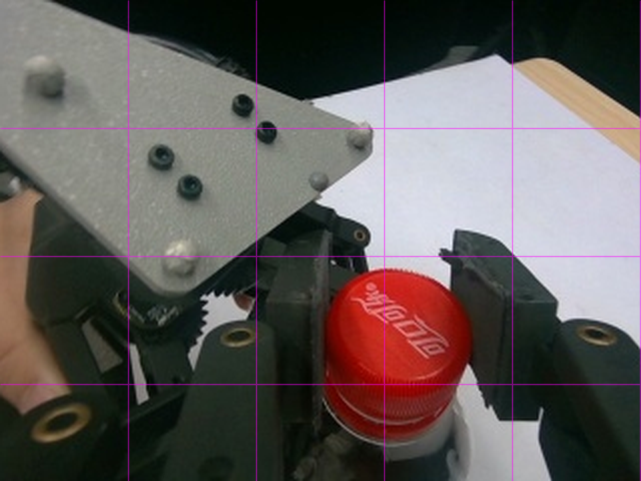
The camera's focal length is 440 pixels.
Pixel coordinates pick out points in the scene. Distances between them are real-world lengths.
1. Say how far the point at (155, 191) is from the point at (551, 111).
Roughly 50.6 cm in a straight line.
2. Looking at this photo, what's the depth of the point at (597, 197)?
It's 38.0 cm away.
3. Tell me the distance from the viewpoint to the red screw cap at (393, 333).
The camera is 10.1 cm from the red screw cap at (393, 333).
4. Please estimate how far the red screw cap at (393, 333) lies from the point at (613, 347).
Estimated: 4.5 cm.
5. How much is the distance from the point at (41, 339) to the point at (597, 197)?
I'd say 42.7 cm.
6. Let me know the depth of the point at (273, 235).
About 14.2 cm from the camera.
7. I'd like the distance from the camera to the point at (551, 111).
46.4 cm from the camera.
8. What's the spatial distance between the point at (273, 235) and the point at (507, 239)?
They're about 27.5 cm apart.
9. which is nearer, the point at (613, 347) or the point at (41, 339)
Going with the point at (613, 347).
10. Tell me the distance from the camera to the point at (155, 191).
The point at (155, 191) sits about 6.7 cm away.
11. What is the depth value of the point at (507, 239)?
35.5 cm, roughly.
